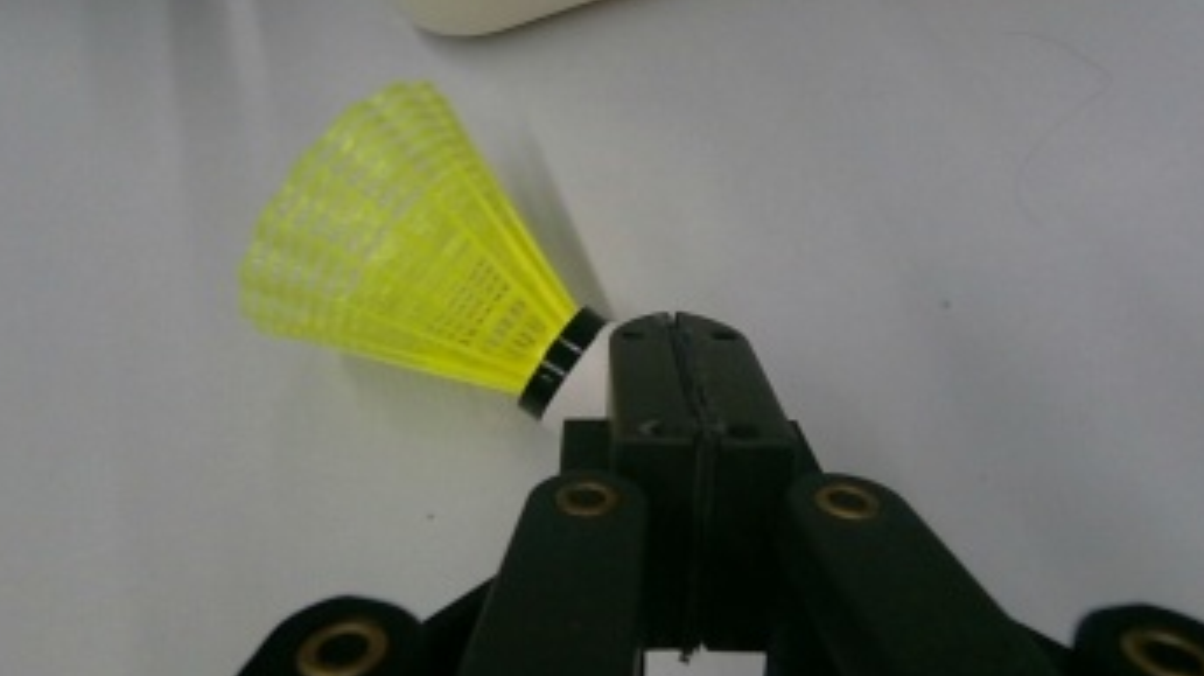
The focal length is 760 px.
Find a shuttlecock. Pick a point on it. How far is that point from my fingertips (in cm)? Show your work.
Where the fingertips would meet: pixel (653, 377), depth: about 11.2 cm
Shuttlecock: pixel (397, 257), depth: about 15.3 cm
Forward = object depth - fingertip depth = 15.3 - 11.2 = 4.1 cm
Right of the fingertips: about -4.8 cm
Down from the fingertips: about -2.1 cm
Total distance = sqrt(forward^2 + right^2 + down^2) = sqrt(4.1^2 + (-4.8)^2 + (-2.1)^2) = 6.7 cm
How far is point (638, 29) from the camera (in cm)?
22.3
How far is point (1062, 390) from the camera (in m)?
0.16
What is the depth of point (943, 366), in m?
0.17
